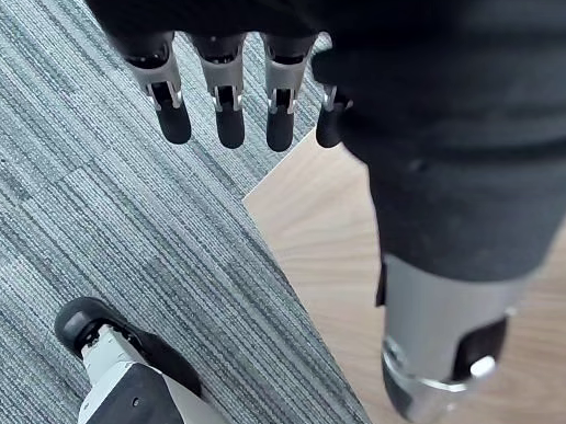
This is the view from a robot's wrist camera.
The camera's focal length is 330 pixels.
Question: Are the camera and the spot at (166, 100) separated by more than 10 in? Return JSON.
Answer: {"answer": false}

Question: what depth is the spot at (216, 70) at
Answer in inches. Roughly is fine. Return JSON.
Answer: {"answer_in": 5}

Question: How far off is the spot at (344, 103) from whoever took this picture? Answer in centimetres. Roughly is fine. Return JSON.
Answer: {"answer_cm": 12}

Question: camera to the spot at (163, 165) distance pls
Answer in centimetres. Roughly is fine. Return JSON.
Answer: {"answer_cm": 47}

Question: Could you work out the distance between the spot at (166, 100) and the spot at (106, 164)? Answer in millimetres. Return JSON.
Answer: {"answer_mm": 344}

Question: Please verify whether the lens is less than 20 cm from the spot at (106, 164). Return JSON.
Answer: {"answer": false}

